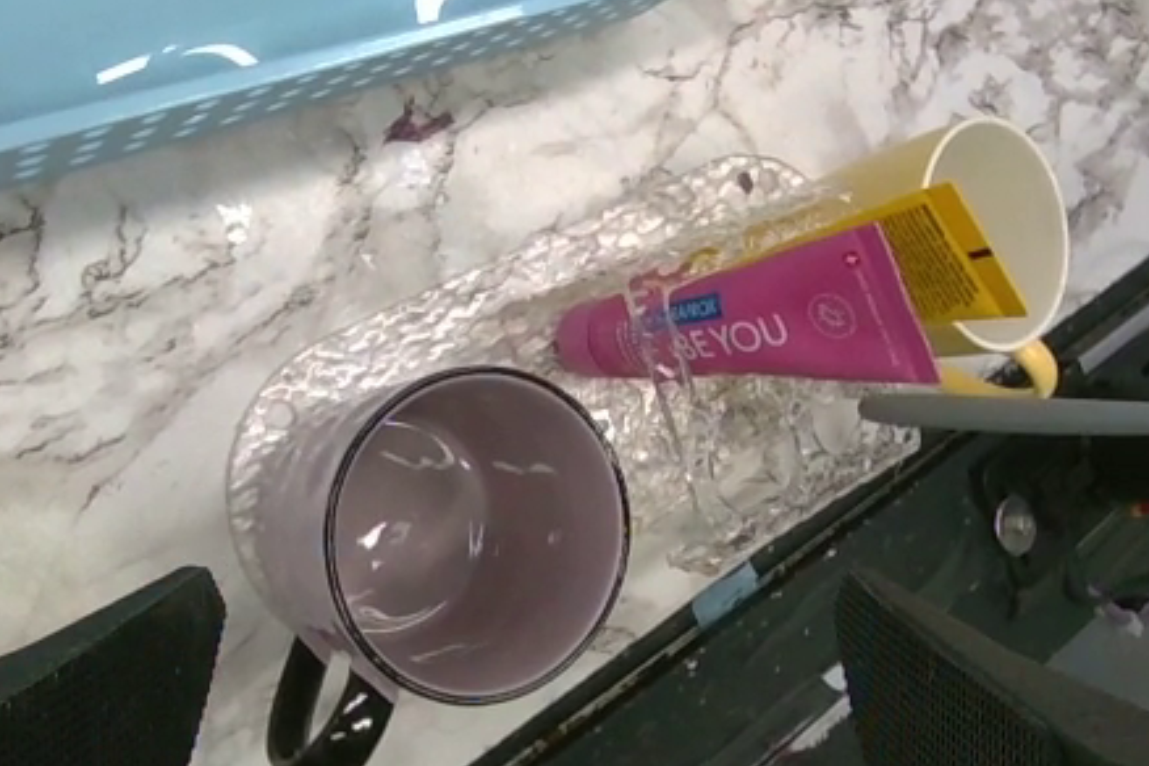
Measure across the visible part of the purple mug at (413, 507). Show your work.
Real size ≈ 8.4 cm
Opposite edges: (380, 393), (472, 705)
Apparent size = √((472 − 380)² + (705 − 393)²) = 325 px
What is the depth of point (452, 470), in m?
0.347
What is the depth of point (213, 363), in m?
0.323
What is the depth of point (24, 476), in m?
0.296
